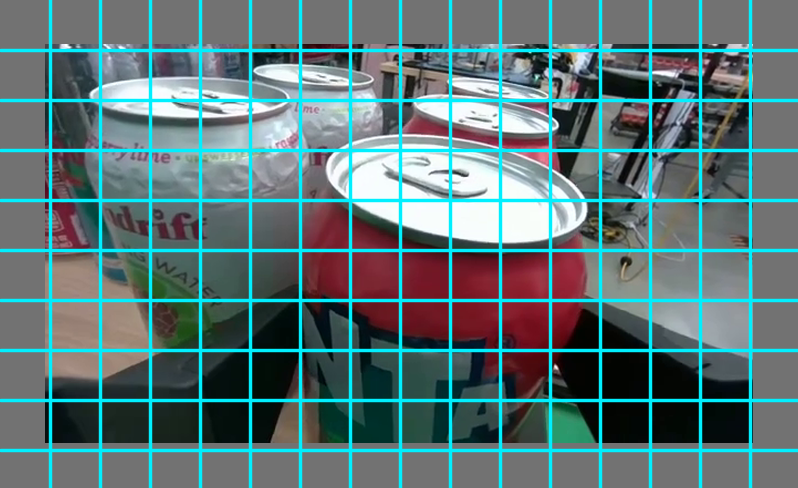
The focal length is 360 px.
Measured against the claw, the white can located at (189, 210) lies left.
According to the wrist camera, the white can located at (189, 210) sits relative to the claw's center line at 2.9 cm up.
